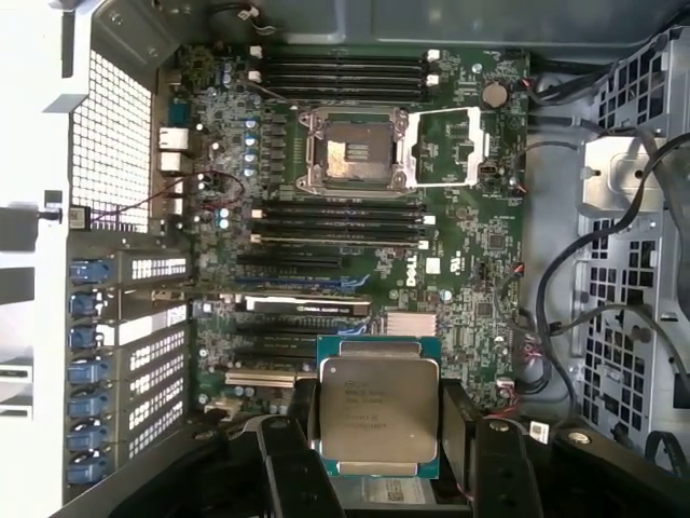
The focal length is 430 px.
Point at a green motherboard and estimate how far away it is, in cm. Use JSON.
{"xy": [356, 202], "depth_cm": 36.5}
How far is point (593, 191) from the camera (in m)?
0.281
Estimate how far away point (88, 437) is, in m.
0.256
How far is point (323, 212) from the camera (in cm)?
36.7
